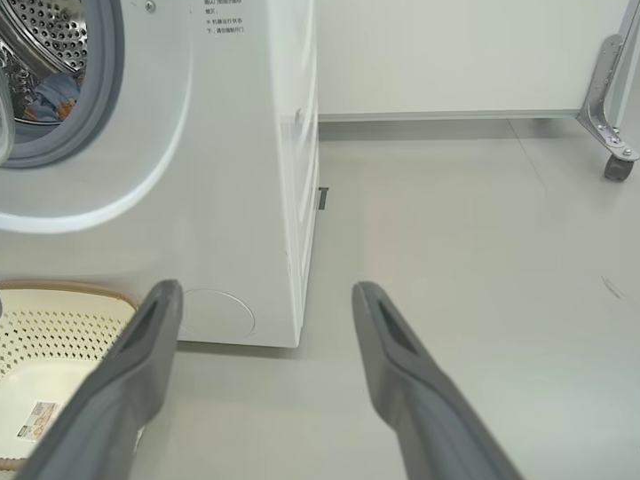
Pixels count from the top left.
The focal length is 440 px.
The drum at column 28, row 15 has a depth from the camera of 62.4 centimeters.
The grey gasket at column 106, row 51 has a depth from the camera of 33.4 centimeters.
The clothes at column 54, row 97 has a depth from the camera of 46.3 centimeters.
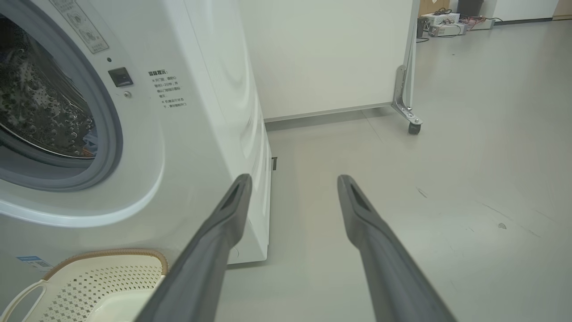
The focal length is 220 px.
The white panel at column 330, row 54 has a depth from the camera of 80.8 centimeters.
The washer at column 201, row 134 has a depth from the camera of 28.6 centimeters.
The caster at column 413, row 128 has a depth from the camera of 84.5 centimeters.
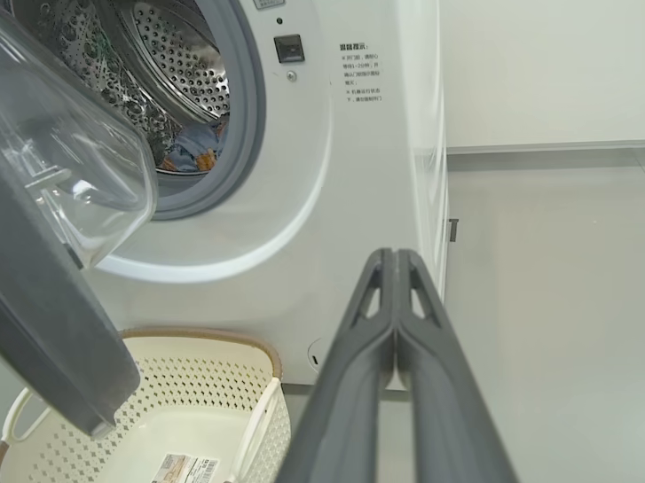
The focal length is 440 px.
The white partition panel at column 590, row 28 has a depth from the camera of 75.2 centimeters.
The surface at column 303, row 140 has a depth from the camera of 38.1 centimeters.
The surface at column 255, row 471 has a depth from the camera of 43.5 centimeters.
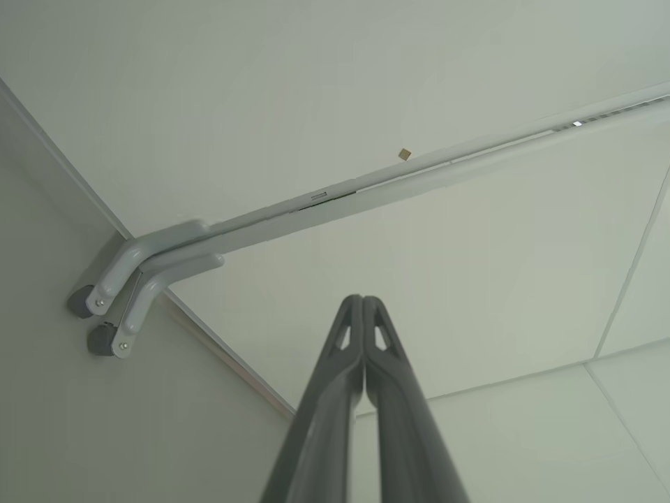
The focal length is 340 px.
The surface at column 33, row 461 has a depth from the camera of 48.5 centimeters.
The surface at column 69, row 462 has a depth from the camera of 53.0 centimeters.
The surface at column 9, row 309 has a depth from the camera of 52.7 centimeters.
